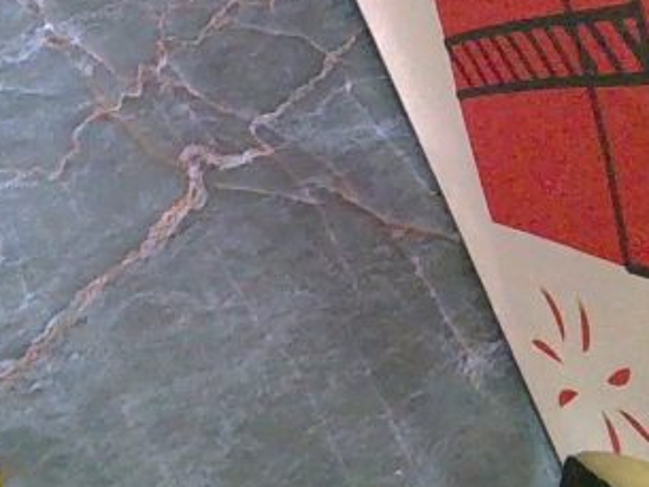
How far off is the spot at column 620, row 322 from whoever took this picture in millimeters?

~111 mm

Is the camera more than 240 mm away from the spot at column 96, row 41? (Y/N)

N

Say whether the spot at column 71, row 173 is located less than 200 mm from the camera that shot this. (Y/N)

Y

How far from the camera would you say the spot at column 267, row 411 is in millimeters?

~122 mm

